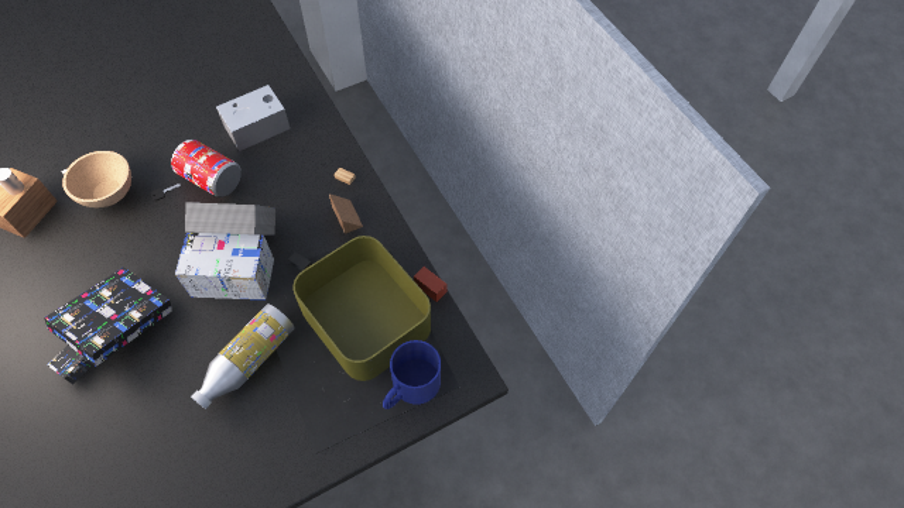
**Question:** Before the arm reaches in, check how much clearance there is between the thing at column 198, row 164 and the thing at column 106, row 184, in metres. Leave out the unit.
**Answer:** 0.075

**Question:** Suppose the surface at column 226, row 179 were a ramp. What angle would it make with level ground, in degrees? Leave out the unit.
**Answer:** 89

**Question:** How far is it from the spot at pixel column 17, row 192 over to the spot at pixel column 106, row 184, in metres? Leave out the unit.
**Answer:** 0.149

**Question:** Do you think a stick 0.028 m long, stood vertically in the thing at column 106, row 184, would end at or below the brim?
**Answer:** Yep.

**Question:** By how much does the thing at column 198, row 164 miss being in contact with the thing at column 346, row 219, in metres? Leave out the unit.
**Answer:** 0.186

